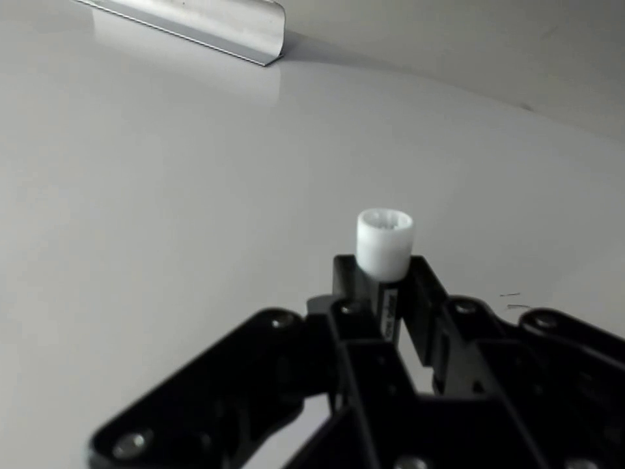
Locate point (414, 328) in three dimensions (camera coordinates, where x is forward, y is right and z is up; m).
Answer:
(0.146, 0.031, -0.029)

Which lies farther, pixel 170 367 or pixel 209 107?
pixel 209 107

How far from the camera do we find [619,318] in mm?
298

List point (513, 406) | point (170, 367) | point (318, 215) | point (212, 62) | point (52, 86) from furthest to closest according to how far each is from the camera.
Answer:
point (212, 62) → point (52, 86) → point (318, 215) → point (170, 367) → point (513, 406)

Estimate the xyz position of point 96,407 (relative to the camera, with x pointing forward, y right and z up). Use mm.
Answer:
(210, -97, -78)

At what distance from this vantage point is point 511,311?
29.1 centimetres

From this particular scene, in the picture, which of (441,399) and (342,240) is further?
(342,240)

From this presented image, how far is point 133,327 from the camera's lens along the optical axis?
244 mm

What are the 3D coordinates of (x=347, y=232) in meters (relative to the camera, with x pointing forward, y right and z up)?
(0.324, 0.023, 0.002)

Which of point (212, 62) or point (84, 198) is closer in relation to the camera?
point (84, 198)

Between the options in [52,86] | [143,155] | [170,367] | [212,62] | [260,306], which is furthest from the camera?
[212,62]

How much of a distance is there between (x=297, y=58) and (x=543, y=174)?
28.9 centimetres

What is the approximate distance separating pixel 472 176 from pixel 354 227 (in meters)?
0.131

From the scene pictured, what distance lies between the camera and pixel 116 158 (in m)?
0.352

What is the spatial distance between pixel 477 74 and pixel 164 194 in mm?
443

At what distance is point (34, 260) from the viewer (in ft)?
0.878

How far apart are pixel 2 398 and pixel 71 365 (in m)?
0.030

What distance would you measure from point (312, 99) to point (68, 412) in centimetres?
35.2

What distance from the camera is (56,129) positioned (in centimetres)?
37.0

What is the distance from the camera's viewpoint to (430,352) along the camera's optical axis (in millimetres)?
134

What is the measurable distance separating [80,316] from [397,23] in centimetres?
64.0

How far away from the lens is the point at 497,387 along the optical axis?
0.302ft

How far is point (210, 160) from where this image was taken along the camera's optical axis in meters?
0.366
